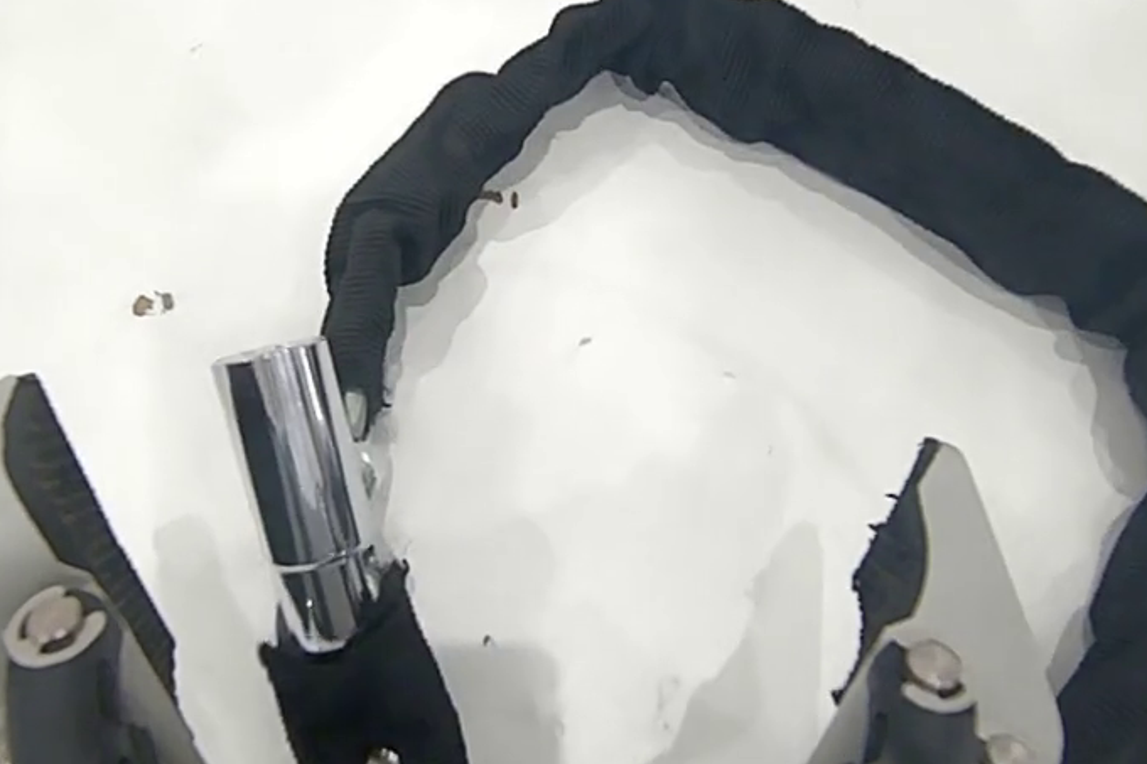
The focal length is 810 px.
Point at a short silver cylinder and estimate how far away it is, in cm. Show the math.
Position in the image: (282, 395)
Endpoints: (270, 350), (349, 639)
Apparent size = √((349 - 270)² + (639 - 350)²) = 300 px
True size ≈ 4.8 cm
Depth = focal length · true size / apparent size = 810 · 4.8 / 300 = 13.0 cm
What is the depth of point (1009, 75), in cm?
20.0
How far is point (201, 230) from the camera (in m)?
0.190
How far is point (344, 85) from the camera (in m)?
0.205
